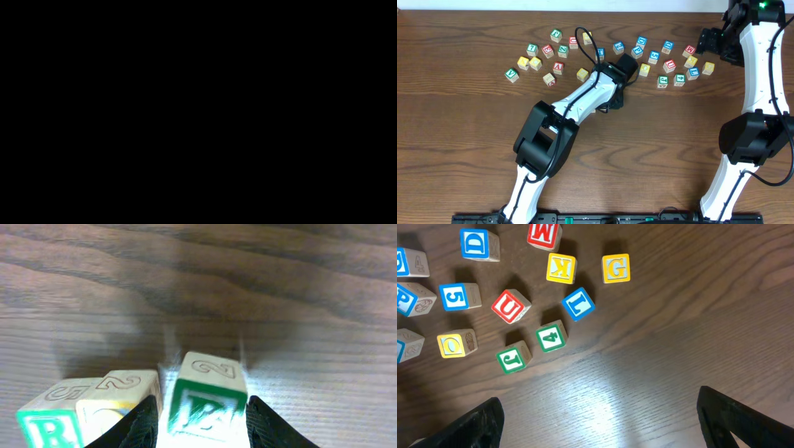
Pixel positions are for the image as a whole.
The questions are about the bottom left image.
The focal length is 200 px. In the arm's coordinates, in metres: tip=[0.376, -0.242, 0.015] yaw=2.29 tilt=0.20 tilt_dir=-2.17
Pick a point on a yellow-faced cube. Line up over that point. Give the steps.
Yellow-faced cube: pixel (118, 401)
Going straight down, the gripper lands at: (198, 407)
Offset right in the picture ≈ -0.034 m
Offset up in the picture ≈ 0.006 m
Picture right, in the arm's axes = (cos(yaw), sin(yaw)) = (cos(2.29), sin(2.29)) = (-0.659, 0.752)
Picture up, in the arm's axes = (-sin(yaw), cos(yaw)) = (-0.752, -0.659)
Move = offset right * picture right + offset up * picture up = -0.034 * (-0.659, 0.752) + 0.006 * (-0.752, -0.659) = (0.018, -0.030) m
Target = tip + move = (0.376, -0.242) + (0.018, -0.030) = (0.394, -0.272) m
Distance to move = sqrt(0.018^2 + (-0.030)^2) = 0.035 m
Lined up before the move (within 0.02 m)? 0.035 >= 0.02, so no
